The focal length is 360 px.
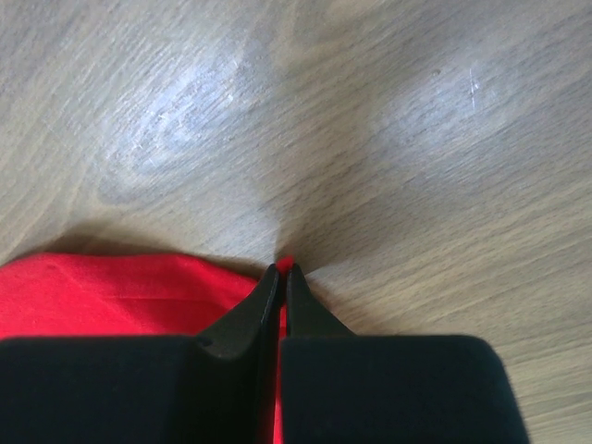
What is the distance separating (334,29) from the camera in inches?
3.97

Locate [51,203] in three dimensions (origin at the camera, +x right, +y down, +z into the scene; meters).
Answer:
(-0.100, -0.008, 0.145)

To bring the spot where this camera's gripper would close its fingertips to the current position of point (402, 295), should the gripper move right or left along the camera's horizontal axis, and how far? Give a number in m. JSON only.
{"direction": "right", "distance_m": 0.050}

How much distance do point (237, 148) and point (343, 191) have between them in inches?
1.56

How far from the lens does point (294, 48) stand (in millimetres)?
105

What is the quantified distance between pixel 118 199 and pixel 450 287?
0.448 ft

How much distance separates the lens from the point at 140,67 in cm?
11.2

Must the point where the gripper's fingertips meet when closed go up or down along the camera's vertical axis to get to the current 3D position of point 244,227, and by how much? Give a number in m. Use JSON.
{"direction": "up", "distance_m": 0.018}

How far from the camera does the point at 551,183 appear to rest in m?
0.12

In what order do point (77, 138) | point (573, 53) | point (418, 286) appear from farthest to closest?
point (418, 286), point (77, 138), point (573, 53)

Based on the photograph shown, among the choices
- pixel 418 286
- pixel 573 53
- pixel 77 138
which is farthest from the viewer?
pixel 418 286

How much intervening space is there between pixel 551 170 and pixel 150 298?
165 millimetres

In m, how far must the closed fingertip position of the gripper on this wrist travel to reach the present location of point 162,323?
0.07

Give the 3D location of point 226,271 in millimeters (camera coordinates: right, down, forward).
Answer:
(-31, 20, 153)

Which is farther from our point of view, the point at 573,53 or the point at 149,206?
the point at 149,206

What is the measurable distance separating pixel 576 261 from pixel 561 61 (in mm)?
75

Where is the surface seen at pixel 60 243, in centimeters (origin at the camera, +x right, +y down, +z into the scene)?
(-10.3, 0.9, 15.6)

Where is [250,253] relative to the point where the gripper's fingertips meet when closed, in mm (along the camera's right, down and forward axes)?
(-14, -7, -1)

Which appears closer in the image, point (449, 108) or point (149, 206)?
point (449, 108)

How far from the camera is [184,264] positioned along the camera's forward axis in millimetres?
153

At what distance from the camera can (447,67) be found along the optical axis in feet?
0.34

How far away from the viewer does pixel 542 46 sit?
0.10 m

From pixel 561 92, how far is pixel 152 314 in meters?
0.18

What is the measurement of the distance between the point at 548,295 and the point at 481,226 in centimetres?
4.7

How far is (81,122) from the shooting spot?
0.406ft

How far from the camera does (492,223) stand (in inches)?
5.08
